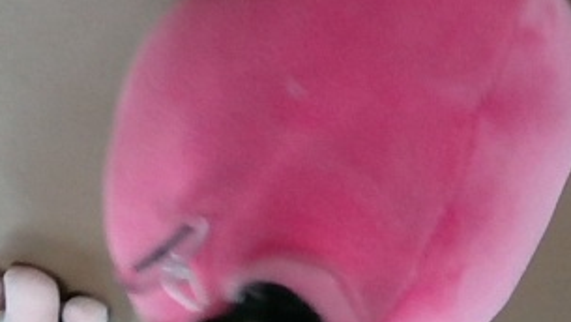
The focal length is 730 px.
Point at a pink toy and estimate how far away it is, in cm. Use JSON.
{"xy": [351, 115], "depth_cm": 17.1}
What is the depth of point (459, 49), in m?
0.182
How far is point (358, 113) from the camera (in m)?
0.172
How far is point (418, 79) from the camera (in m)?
0.176
